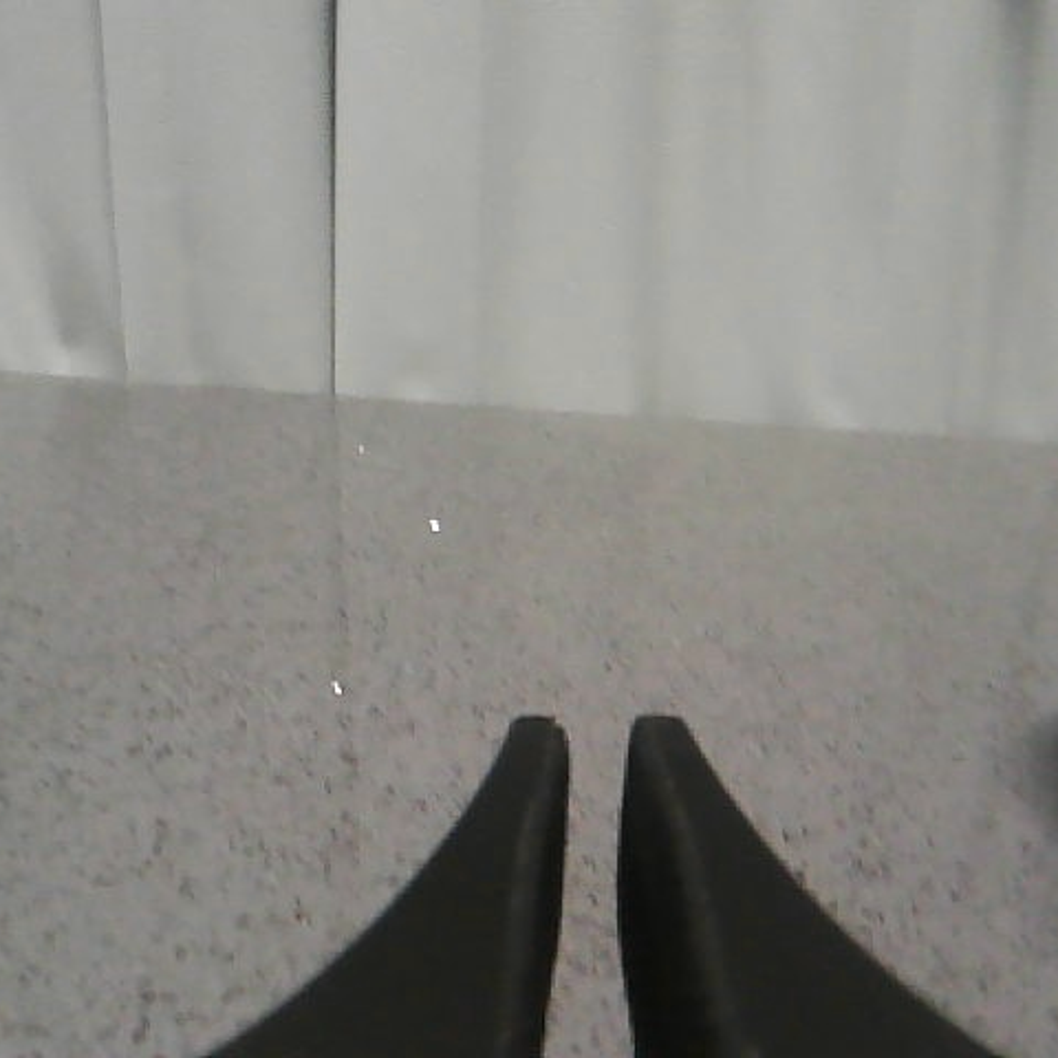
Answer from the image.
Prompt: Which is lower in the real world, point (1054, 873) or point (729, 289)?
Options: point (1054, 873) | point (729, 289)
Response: point (1054, 873)

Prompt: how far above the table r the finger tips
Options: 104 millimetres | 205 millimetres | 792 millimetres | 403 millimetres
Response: 104 millimetres

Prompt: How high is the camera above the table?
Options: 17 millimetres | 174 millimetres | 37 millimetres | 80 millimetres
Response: 174 millimetres

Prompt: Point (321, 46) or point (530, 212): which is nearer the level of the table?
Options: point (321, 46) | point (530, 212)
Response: point (530, 212)

